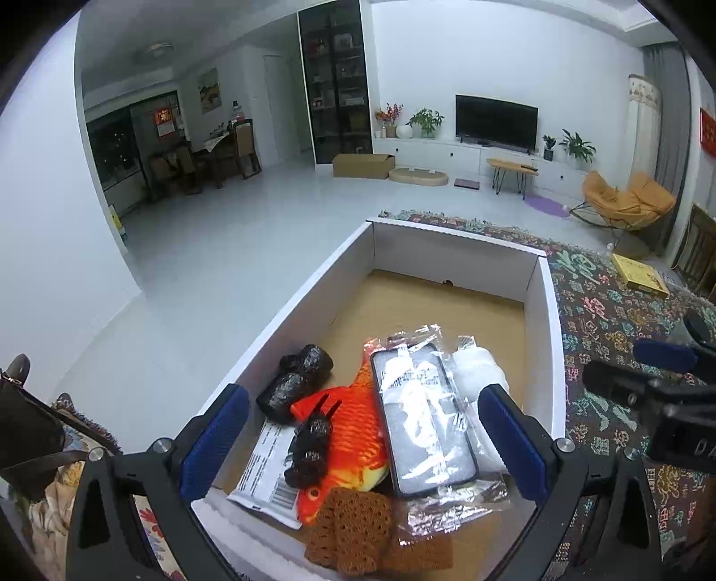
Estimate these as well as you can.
please estimate depth for the orange plush fish @ (354, 429)
Roughly is fine. -> 26 centimetres
dist the white cardboard box @ (544, 313) to point (378, 91)? Roughly is fine. -> 315 centimetres
Give me the range from the camera to the white cardboard box @ (544, 313). Roughly is fine. -> 31 centimetres
Distance, point (257, 152) to the orange plush fish @ (354, 429)? Roughly is fine. -> 408 centimetres
At what distance from the camera does the bagged grey phone case @ (423, 416) appear? Roughly is fine. -> 25 centimetres
How much extra depth does point (384, 351) have over point (318, 433)? Roughly is fine. -> 8 centimetres
distance from camera to point (453, 447)? Roughly is fine. -> 23 centimetres
